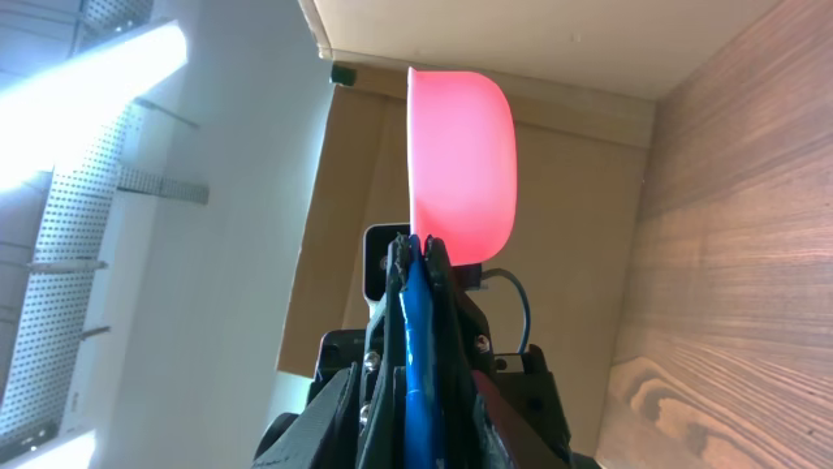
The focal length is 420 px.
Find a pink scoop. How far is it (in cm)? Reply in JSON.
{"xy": [461, 129], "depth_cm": 13.6}
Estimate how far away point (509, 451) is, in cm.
6.0
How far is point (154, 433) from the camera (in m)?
2.234
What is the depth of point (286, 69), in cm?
223.0
